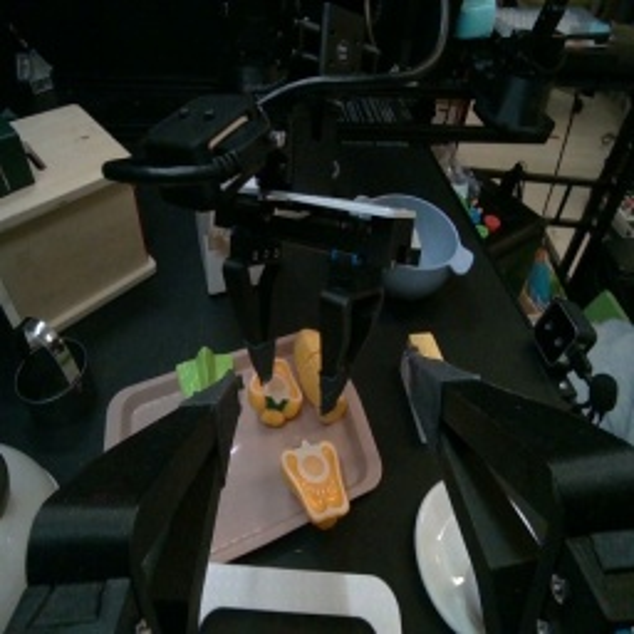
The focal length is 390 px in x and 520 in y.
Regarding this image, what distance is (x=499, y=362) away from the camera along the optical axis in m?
0.425

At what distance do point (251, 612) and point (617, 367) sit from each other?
2.360ft

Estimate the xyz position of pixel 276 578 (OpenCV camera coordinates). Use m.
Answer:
(-0.027, 0.127, 0.253)

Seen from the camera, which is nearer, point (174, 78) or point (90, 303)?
point (90, 303)

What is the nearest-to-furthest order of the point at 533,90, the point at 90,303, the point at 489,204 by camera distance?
the point at 90,303 → the point at 533,90 → the point at 489,204

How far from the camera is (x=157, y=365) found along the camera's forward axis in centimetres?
38.5

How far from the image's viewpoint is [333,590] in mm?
251

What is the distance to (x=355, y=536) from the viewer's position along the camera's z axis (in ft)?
1.001

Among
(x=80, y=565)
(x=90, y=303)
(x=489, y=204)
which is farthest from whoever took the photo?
(x=489, y=204)

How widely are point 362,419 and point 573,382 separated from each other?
0.837ft

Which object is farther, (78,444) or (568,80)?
(568,80)

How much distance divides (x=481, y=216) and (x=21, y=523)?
103.0 centimetres

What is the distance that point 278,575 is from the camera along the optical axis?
254 millimetres

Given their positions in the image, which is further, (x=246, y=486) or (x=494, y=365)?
(x=494, y=365)

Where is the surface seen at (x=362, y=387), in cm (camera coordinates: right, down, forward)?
(4.5, 5.0, 38.8)

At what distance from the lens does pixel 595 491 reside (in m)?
0.072

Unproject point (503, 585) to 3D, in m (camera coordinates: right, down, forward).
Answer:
(0.048, 0.052, 0.100)

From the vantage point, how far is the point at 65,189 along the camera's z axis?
1.153 ft

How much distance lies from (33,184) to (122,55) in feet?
1.697

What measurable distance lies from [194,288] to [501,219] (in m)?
0.872

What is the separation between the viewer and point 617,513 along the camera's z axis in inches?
2.84

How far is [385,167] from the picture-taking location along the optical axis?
0.667 meters

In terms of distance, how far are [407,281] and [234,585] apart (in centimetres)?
28.7
